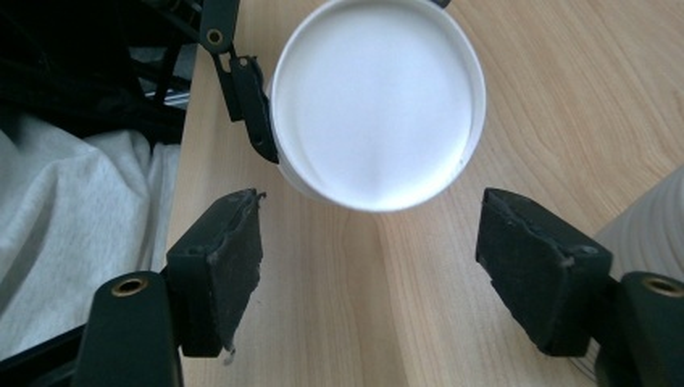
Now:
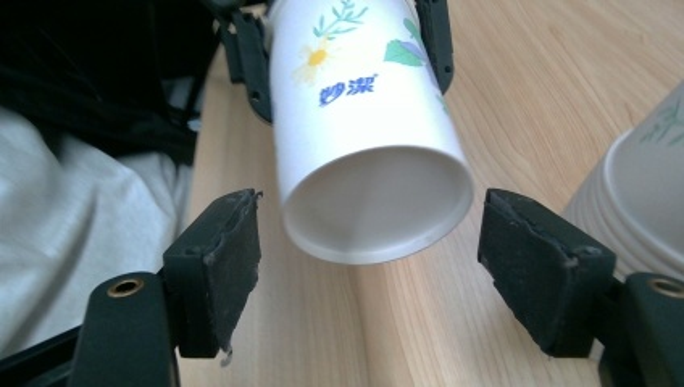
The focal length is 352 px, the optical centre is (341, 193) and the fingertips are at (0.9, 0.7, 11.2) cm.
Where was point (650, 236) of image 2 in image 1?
out of view
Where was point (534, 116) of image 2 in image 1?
[565, 104]
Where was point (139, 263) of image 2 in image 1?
[108, 249]
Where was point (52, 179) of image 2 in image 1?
[6, 162]
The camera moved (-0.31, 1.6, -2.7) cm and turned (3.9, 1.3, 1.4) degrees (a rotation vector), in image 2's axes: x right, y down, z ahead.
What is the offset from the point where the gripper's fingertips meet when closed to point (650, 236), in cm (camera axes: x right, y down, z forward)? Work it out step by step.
In image 1: out of view, so can't triangulate
Depth ≈ 11.0 cm
Right of the camera ≈ 9.8 cm
Down from the camera ≈ 1.4 cm
From the fingertips = (right, down, depth) − fingertips = (9.8, 1.4, 11.0) − (0.9, 0.7, 11.2) = (8.9, 0.7, -0.2) cm
Between the fingers? no
